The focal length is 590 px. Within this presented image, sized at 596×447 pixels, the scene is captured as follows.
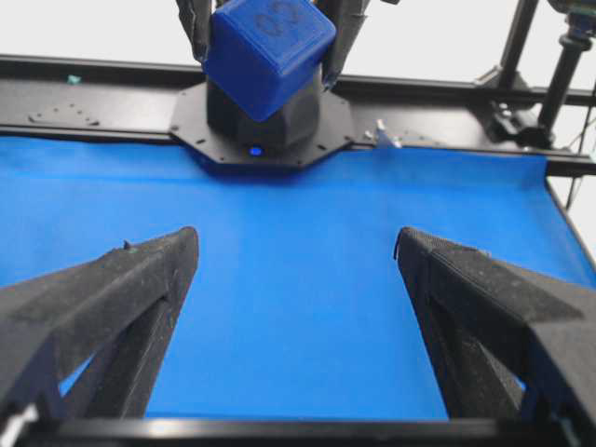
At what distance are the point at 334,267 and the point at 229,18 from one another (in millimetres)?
238

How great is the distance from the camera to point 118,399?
0.12 meters

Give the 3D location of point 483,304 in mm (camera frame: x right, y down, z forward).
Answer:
(35, 15, 105)

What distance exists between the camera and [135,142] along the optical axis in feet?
2.03

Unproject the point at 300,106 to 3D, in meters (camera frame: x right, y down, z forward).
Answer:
(0.012, -0.113, 0.591)

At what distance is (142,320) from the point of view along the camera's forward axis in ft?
0.46

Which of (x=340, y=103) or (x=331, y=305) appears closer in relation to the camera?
(x=331, y=305)

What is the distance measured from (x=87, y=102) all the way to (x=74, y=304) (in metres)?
0.64

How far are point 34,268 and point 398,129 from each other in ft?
1.38

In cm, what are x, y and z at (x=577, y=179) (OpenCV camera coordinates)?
(31.5, -4.4, 64.1)

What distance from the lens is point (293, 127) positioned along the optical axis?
1.965 ft

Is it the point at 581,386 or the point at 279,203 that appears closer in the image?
the point at 581,386

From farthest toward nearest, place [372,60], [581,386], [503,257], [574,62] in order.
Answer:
[372,60] > [574,62] > [503,257] > [581,386]

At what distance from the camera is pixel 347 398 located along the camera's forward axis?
0.41 metres

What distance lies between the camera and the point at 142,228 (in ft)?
1.74

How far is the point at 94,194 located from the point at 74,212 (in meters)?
0.03

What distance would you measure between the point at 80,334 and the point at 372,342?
1.228ft

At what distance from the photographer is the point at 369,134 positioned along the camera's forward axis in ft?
2.17

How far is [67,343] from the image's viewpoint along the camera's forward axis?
0.306 ft

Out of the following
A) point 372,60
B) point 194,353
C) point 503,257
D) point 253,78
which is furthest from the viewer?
point 372,60

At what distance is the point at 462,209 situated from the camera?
582mm

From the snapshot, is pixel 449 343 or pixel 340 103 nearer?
pixel 449 343

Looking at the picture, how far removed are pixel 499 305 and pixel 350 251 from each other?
42.6cm
